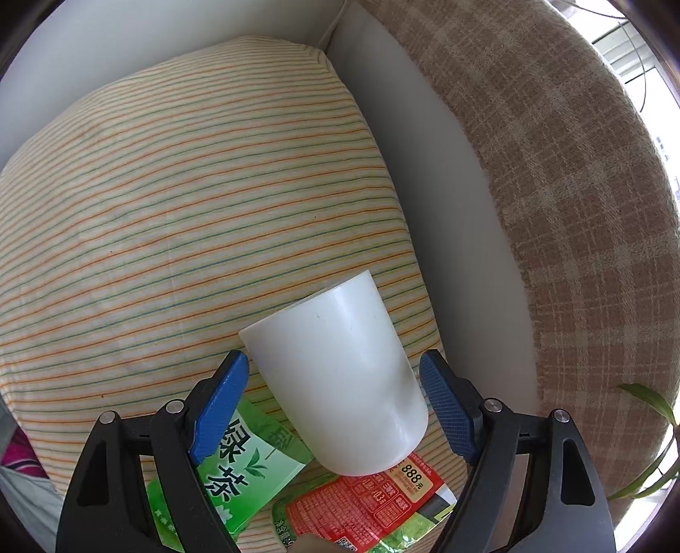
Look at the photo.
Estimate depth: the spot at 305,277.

17.5 cm or so.

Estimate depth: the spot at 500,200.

15.2 cm or so.

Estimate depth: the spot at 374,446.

10.8 cm or so.

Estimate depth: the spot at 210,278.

15.7 cm or so.

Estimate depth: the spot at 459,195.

18.7 cm or so.

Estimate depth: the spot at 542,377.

14.6 cm or so.

